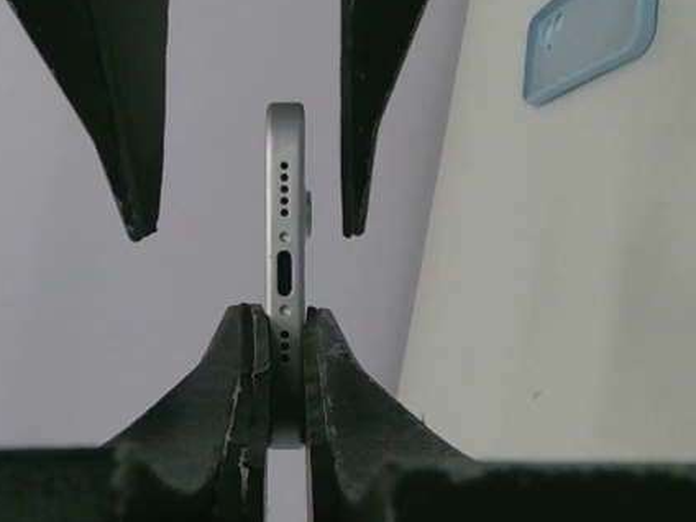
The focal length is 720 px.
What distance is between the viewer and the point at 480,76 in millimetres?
714

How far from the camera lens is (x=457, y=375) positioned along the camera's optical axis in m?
0.659

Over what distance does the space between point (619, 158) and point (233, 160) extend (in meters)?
0.375

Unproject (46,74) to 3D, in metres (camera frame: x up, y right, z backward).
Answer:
(0.174, -0.283, -0.643)

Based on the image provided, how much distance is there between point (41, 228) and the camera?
671 millimetres

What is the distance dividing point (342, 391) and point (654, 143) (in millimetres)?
378

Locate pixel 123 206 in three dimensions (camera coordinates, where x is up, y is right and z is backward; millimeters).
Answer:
(14, -57, -179)

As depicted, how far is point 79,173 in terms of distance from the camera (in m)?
0.666

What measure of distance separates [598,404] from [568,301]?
0.257 ft

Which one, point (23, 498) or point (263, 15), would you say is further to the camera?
point (263, 15)

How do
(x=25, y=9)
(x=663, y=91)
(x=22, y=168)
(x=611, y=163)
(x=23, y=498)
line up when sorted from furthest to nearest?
1. (x=22, y=168)
2. (x=611, y=163)
3. (x=663, y=91)
4. (x=25, y=9)
5. (x=23, y=498)

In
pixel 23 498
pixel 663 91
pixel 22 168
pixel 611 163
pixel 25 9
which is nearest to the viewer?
pixel 23 498

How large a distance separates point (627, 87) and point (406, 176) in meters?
0.338

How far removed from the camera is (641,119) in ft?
1.429

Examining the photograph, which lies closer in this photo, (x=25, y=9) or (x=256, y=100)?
(x=25, y=9)

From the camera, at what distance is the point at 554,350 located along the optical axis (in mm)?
496

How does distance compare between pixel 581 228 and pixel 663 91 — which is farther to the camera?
pixel 581 228

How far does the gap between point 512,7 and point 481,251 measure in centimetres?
22.6

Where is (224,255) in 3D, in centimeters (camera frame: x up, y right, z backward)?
(0.6, -12.5, -71.1)

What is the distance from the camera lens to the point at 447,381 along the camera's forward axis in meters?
0.682

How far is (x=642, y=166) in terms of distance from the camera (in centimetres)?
42.8

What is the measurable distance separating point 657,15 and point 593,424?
248 millimetres

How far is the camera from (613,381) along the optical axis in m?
0.422
